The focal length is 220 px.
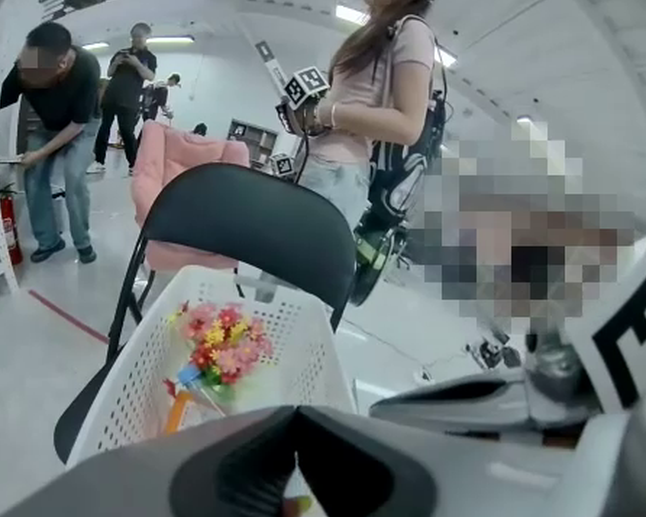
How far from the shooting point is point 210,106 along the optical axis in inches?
129.34

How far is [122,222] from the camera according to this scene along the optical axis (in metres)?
1.47

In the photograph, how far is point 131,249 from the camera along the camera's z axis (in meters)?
1.21

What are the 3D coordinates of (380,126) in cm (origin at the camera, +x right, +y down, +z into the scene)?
(13.8, -31.1, 49.1)

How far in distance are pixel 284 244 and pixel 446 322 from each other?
2.78 metres

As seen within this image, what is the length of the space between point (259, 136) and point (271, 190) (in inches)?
151.01

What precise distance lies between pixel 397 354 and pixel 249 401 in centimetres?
137.9

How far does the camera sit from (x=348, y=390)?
0.757 ft

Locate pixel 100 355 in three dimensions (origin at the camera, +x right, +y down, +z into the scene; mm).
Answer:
(-876, 351, 545)

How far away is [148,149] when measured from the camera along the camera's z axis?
853 millimetres

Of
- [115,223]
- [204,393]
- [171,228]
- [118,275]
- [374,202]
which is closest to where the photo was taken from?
[204,393]

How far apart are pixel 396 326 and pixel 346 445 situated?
1947 millimetres

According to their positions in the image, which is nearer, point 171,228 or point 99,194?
point 171,228

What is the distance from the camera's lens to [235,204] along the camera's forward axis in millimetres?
402

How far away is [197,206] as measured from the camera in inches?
15.09

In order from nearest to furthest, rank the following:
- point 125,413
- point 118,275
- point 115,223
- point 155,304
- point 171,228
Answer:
point 125,413, point 155,304, point 171,228, point 118,275, point 115,223

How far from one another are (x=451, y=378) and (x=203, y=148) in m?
2.33

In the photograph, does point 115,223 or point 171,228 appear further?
point 115,223

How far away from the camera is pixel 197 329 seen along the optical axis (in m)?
0.27

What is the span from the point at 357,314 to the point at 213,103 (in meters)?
4.18

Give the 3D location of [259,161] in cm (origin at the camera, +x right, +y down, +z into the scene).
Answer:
(-105.8, -173.5, 367.7)

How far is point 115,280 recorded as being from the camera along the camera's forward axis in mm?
918

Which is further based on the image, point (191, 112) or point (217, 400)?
point (191, 112)
